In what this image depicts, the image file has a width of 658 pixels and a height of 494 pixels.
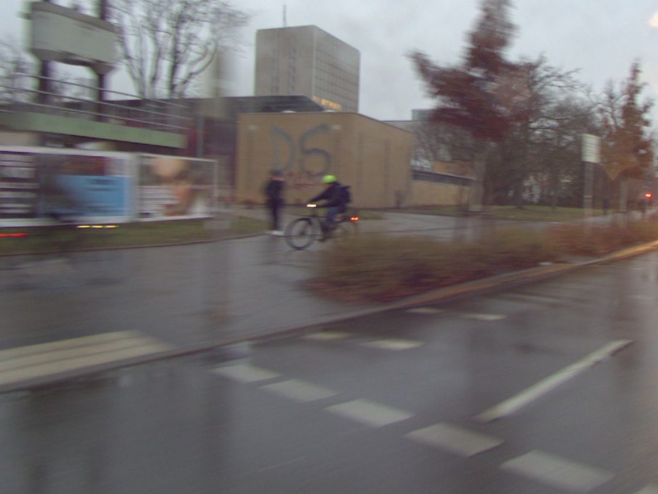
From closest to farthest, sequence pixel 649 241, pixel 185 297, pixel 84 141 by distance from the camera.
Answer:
1. pixel 185 297
2. pixel 84 141
3. pixel 649 241

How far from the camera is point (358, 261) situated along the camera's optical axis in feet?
30.2

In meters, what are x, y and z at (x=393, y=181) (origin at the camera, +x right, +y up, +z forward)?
(4.68, 4.51, 42.37)

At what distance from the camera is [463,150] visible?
34.9m

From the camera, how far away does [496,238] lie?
1270 centimetres

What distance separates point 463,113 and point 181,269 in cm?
578

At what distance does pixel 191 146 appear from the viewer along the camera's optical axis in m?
59.2

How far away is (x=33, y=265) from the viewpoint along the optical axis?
27.0 ft

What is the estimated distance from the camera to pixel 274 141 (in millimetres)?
38220

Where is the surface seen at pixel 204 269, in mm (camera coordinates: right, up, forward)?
(-2086, -342, 10410)

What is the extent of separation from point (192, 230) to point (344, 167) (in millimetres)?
21488

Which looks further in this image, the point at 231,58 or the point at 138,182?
the point at 138,182

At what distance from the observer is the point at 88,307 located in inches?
293

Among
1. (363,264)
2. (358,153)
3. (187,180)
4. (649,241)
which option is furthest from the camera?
(358,153)

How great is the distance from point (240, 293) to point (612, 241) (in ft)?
43.0

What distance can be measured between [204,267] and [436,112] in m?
5.40

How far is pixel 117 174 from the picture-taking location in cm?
1543

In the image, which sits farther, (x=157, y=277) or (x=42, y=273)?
(x=157, y=277)

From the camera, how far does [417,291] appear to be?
904 centimetres

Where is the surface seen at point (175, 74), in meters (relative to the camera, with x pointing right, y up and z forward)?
(-11.28, 12.32, 44.55)

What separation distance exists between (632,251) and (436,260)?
11.1 metres

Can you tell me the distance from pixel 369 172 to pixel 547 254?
25.4 metres

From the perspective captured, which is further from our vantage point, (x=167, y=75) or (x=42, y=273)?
(x=167, y=75)
